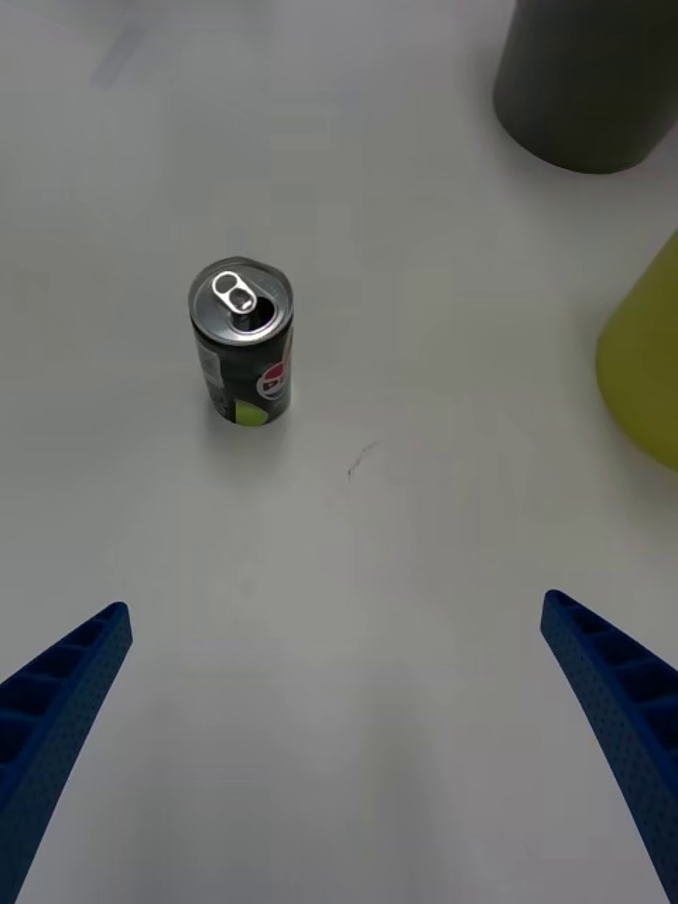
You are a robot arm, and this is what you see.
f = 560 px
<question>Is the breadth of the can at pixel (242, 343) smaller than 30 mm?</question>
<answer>no</answer>
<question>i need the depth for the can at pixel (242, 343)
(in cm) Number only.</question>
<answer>26.5</answer>
